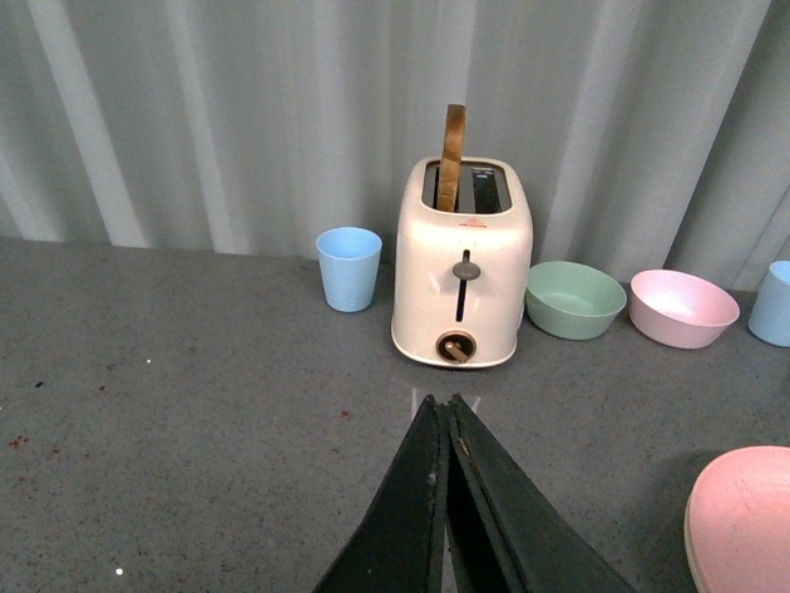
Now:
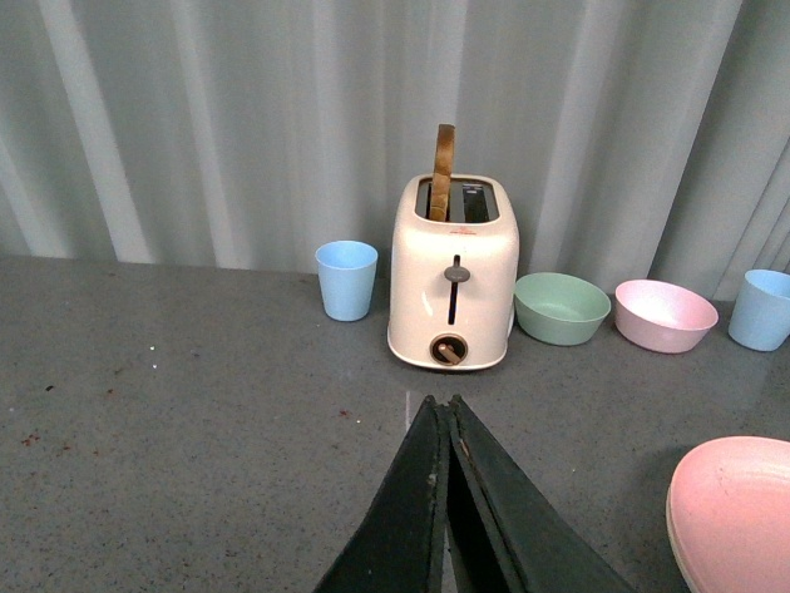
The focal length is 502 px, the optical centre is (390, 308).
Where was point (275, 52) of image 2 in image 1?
[272, 24]
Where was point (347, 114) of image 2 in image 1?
[350, 92]
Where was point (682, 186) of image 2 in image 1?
[705, 171]
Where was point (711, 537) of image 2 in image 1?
[731, 554]
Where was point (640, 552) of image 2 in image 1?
[655, 569]
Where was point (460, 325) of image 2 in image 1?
[468, 322]
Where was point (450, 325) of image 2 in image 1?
[458, 322]
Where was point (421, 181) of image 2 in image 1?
[429, 164]
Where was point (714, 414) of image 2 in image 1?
[732, 416]
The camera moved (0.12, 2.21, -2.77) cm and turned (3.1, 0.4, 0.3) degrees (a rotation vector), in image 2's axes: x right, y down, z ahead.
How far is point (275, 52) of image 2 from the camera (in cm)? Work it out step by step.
In image 1: (272, 24)
Lens distortion: small
Without the rotation = (272, 24) rotated by (-3.1, -0.4, -0.3) degrees = (270, 59)
Shift in y = 59 - 52 = 7 px, too small to triangulate
Depth ~ 60.8 cm
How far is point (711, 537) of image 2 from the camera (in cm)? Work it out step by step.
In image 1: (731, 554)
Lens distortion: small
Without the rotation = (731, 554) rotated by (-3.1, -0.4, -0.3) degrees = (737, 585)
Shift in y = 585 - 537 = 48 px
Pixels from centre = 585 - 308 = 277 px
Depth = (focal length * move down - pixels from centre * move ahead) / shift = (502 * 2.21 - 277 * (-2.77)) / 48 = (1109.42 - (-767.29)) / 48 = 1876.71 / 48 = 39.1 cm
